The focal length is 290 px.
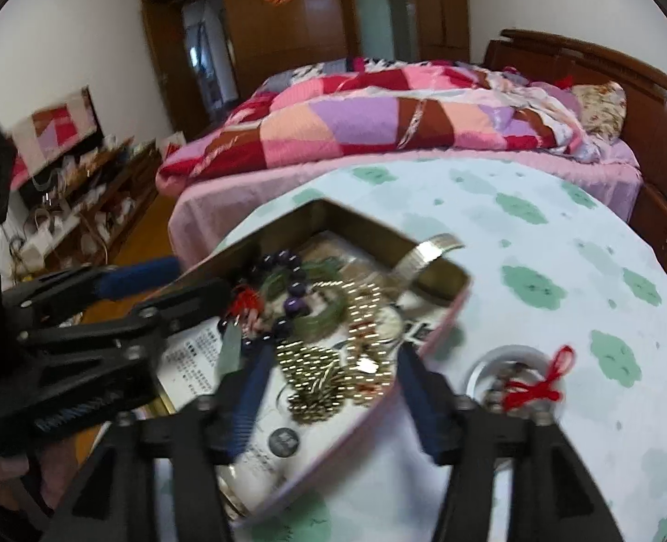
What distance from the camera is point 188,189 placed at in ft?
2.505

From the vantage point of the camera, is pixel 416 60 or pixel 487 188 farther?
pixel 416 60

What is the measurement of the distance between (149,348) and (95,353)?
0.021m

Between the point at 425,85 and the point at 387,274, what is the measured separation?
3.326ft

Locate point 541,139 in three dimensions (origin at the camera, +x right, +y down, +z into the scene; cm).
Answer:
(74.8, -47.4, 73.1)

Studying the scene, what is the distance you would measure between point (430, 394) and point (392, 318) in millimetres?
110

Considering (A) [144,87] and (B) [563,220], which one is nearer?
(B) [563,220]

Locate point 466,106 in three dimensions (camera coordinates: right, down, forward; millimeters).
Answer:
(453, -562, 768)

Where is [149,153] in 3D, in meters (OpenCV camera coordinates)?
(-1.427, -0.927, 1.731)

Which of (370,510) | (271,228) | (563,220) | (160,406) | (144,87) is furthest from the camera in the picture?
(144,87)

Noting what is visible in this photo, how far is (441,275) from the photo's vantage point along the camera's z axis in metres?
0.188

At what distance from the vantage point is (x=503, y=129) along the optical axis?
2.451 feet

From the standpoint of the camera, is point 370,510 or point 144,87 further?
point 144,87

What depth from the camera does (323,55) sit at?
2371mm

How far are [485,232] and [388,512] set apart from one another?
257mm

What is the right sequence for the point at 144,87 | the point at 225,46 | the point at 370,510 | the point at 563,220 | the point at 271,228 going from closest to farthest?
1. the point at 370,510
2. the point at 271,228
3. the point at 563,220
4. the point at 144,87
5. the point at 225,46

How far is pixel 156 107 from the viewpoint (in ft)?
7.313

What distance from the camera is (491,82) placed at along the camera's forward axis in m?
1.014

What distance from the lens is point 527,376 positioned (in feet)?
0.493

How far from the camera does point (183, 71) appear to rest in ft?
8.390

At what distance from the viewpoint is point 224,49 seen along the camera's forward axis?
10.612 feet

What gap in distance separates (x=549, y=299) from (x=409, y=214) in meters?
0.166
